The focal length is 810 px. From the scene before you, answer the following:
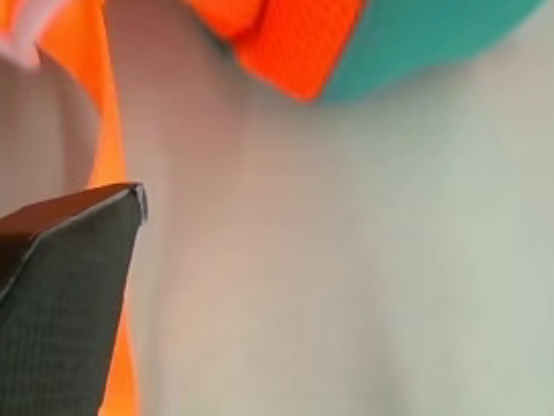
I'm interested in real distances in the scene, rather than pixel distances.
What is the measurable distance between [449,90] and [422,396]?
0.08 metres

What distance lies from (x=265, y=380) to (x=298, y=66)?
0.06m

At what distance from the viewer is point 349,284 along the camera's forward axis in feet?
0.55

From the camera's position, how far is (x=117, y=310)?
10.0 cm

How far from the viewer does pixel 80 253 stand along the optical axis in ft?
0.28

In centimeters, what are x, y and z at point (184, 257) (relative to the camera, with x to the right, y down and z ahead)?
(-1.8, 1.0, 16.6)

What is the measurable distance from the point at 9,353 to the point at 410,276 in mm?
110

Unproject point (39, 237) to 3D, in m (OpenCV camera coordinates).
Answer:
(-0.021, 0.003, 0.077)

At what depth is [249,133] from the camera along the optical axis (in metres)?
0.18

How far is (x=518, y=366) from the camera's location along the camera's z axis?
158mm

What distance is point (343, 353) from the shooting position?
6.31 inches

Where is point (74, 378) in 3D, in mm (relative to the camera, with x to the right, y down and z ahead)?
(-20, 17, 84)

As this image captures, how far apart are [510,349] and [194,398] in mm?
63

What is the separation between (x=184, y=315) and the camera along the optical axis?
0.527 feet

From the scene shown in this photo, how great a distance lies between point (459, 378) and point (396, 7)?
2.88 inches

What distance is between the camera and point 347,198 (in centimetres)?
17.6

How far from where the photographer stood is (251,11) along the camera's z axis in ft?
0.47

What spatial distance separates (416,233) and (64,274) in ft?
0.34
